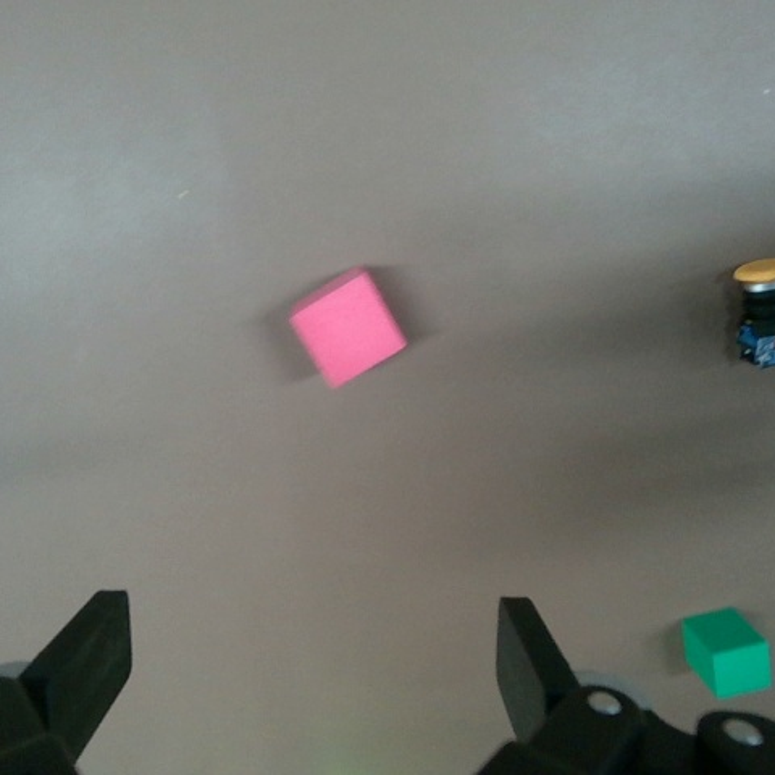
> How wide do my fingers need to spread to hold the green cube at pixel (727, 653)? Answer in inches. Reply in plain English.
Side to side, the width of the green cube at pixel (727, 653) is about 2.7 inches.
